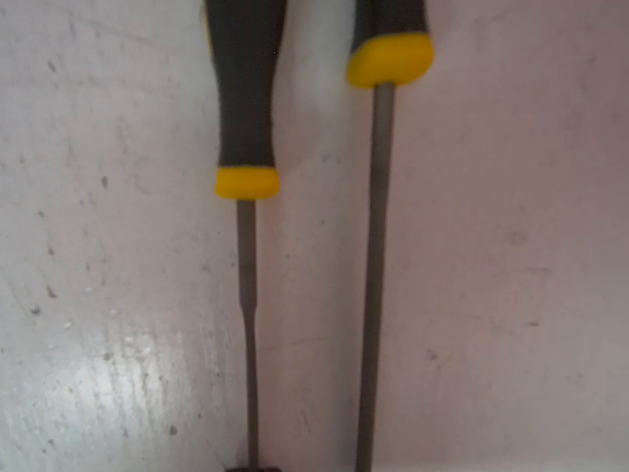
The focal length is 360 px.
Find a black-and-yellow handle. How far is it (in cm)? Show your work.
Position in the image: (391, 55)
Edges: (355, 23), (426, 23)
Apparent size = 426 - 355 = 71 px
Actual size ≈ 1.2 cm
Distance = focal length * actual size / apparent size = 360 * 1.2 / 71 = 6.1 cm
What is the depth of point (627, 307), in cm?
8.7
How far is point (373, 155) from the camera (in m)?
0.072
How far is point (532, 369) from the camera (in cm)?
9.2
